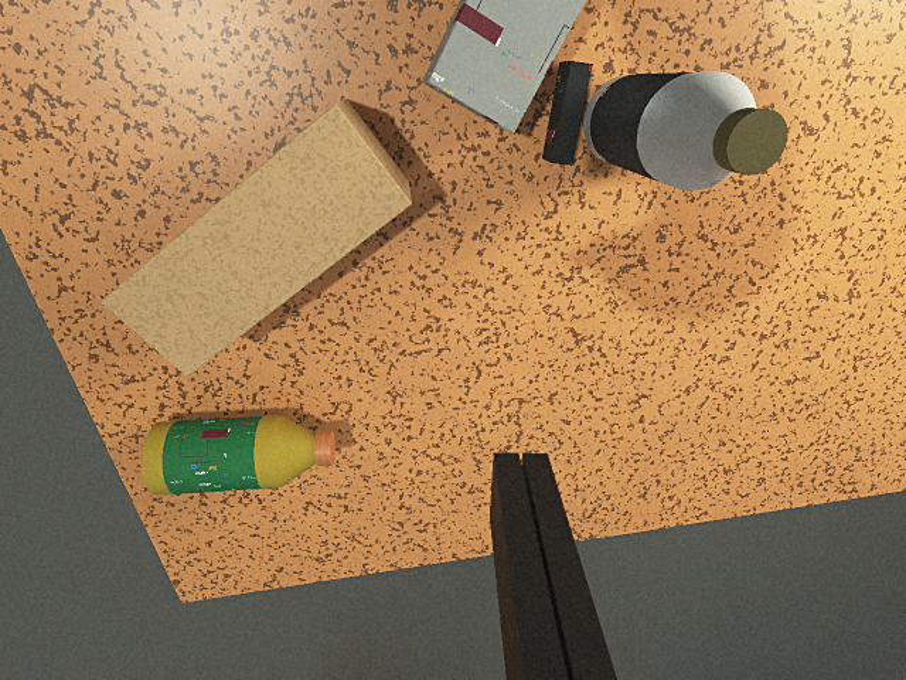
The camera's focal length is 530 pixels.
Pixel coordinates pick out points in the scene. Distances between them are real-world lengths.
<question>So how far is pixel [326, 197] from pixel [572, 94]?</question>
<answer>About 184 mm</answer>
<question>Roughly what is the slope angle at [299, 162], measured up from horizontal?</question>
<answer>About 0°</answer>
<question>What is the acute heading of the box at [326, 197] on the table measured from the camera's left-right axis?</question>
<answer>About 36°</answer>
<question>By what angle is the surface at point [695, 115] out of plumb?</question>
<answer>About 29°</answer>
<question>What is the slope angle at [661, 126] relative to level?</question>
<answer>About 61°</answer>
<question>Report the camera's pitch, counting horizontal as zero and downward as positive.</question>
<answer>About 64°</answer>
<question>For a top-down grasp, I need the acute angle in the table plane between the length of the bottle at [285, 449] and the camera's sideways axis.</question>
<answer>About 0°</answer>
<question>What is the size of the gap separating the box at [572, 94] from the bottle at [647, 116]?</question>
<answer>About 10 mm</answer>
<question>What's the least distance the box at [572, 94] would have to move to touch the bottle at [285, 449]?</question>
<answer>About 283 mm</answer>
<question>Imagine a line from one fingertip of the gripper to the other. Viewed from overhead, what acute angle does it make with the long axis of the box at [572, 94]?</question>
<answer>About 84°</answer>
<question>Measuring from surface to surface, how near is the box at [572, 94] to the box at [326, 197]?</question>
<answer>About 103 mm</answer>
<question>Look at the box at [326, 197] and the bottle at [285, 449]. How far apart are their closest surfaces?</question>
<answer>About 76 mm</answer>
